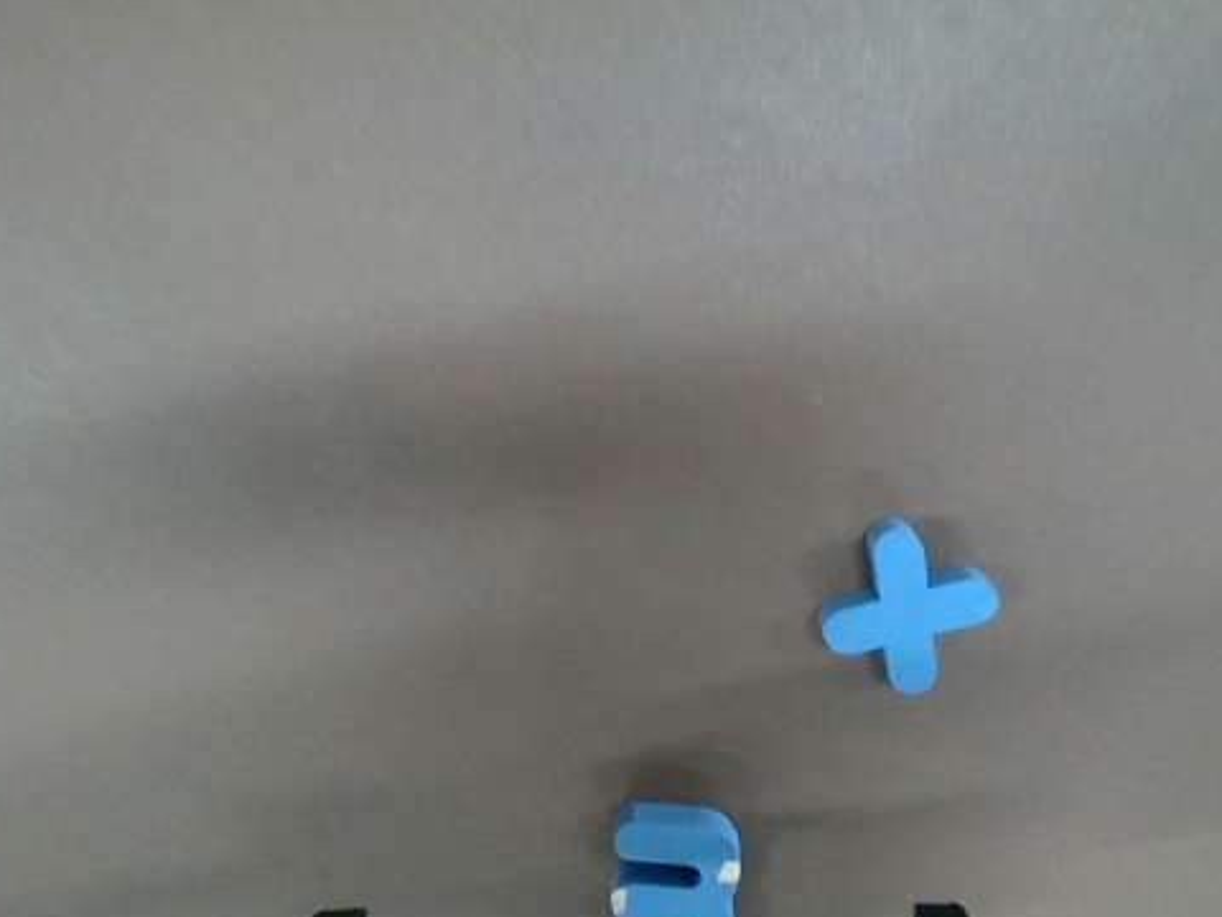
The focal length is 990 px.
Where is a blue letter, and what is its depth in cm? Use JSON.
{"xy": [678, 900], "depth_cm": 18.4}
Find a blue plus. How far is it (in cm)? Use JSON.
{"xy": [905, 604], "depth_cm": 16.7}
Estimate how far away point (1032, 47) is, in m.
0.148
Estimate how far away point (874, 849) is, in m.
0.188
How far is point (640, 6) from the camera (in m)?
0.147
